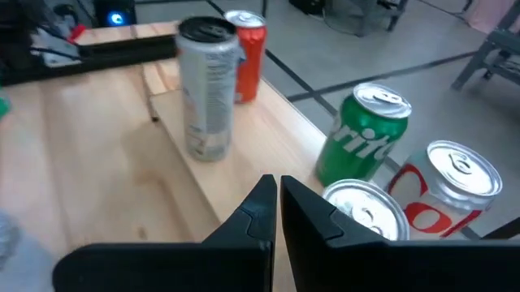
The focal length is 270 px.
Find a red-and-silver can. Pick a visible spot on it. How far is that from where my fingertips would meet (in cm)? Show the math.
Where the fingertips would meet: at (284, 188), depth ≈ 10.9 cm
Red-and-silver can: at (444, 186), depth ≈ 19.1 cm
Ahead = object depth − fingertip depth = 19.1 − 10.9 = 8.2 cm
Right of the fingertips ≈ 12.5 cm
Down from the fingertips ≈ 1.3 cm
Distance = √(ahead² + right² + down²) = √(8.2² + 12.5² + 1.3²) = 15.0 cm
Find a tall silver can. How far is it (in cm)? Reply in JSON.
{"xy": [206, 39], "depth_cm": 23.1}
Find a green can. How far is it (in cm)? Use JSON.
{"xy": [370, 121], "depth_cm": 24.1}
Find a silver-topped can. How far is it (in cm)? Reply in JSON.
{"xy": [356, 197], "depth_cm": 16.9}
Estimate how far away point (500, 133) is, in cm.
197.7
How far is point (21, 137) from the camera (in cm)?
37.7
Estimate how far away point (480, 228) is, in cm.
135.7
